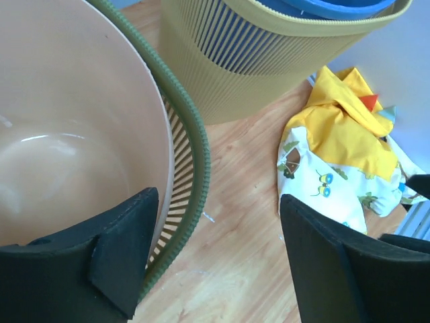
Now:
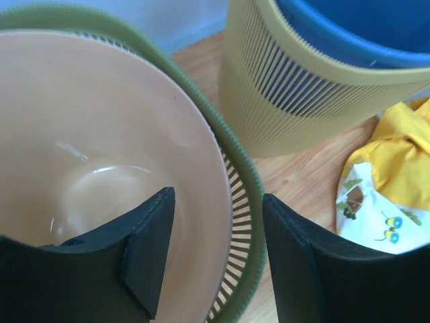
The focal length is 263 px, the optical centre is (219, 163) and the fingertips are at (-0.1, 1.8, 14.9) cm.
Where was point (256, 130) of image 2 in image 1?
[201, 94]
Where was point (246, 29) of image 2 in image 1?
out of view
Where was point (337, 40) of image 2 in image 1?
out of view
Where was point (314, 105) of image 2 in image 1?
[253, 59]
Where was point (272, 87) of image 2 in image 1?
[213, 43]
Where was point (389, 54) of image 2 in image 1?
[314, 4]
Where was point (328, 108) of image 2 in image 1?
[267, 62]
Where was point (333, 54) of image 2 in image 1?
[265, 2]
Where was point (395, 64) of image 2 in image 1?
[321, 15]
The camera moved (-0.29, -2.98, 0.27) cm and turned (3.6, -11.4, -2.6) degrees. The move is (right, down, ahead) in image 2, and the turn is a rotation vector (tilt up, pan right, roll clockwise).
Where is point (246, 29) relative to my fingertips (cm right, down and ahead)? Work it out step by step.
Same point in image 1: out of view, so can't triangulate
Depth ≈ 27.2 cm
Right of the camera = (x - centre x) * depth / focal length = (246 - 219) * 27.2 / 263 = 2.8 cm
Down from the camera = (y - centre y) * depth / focal length = (29 - 163) * 27.2 / 263 = -13.9 cm
Offset = (right, down, depth) - fingertips = (2.8, -13.9, 27.2) - (-0.1, 1.8, 14.9) = (2.9, -15.7, 12.3) cm
Is that point where the fingertips would close? no
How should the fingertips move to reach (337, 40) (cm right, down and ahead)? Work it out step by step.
Same point in image 1: out of view, so can't triangulate
Depth ≈ 19.5 cm
Right of the camera ≈ 8.9 cm
Down from the camera ≈ -9.2 cm
Offset = (right, down, depth) - fingertips = (8.9, -9.2, 19.5) - (-0.1, 1.8, 14.9) = (9.0, -11.0, 4.6) cm
Is that point where the fingertips would close? no
